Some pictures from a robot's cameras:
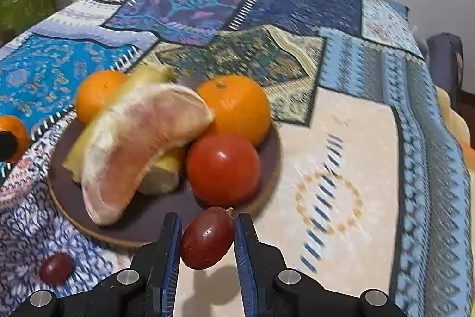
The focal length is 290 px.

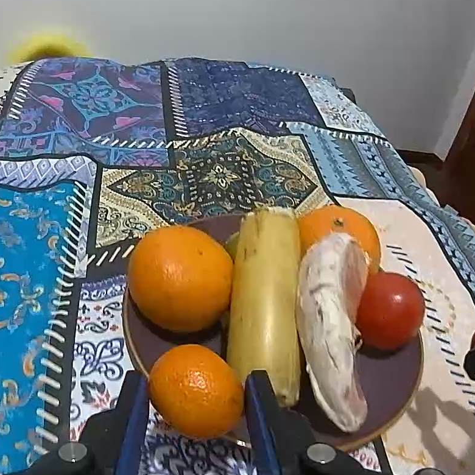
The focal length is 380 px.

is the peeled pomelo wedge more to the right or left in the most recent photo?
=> right
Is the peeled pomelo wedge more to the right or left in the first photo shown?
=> left
